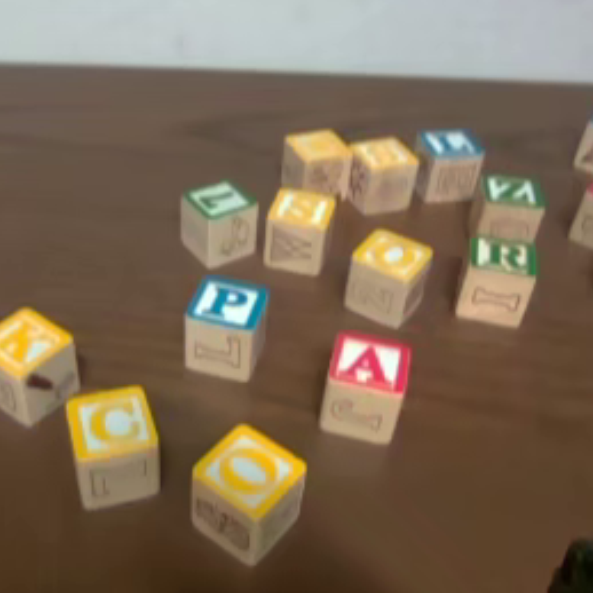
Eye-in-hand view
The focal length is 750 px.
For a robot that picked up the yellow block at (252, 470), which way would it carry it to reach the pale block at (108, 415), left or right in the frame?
Left.
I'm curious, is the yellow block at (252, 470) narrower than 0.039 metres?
Yes.
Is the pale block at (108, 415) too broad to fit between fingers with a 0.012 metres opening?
Yes.
